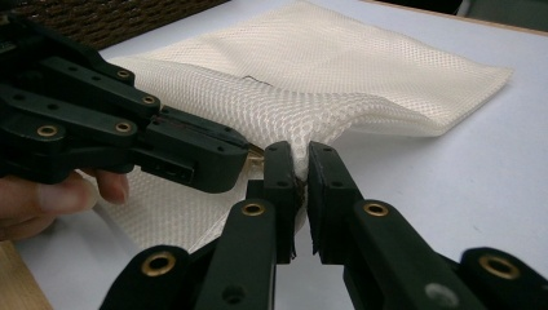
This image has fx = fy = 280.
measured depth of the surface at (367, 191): 19 cm
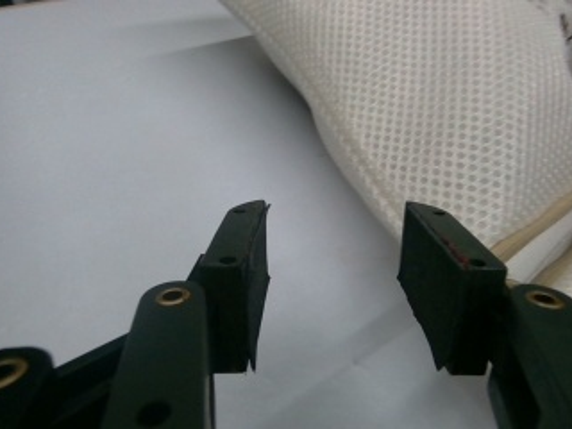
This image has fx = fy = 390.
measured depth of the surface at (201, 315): 6 cm
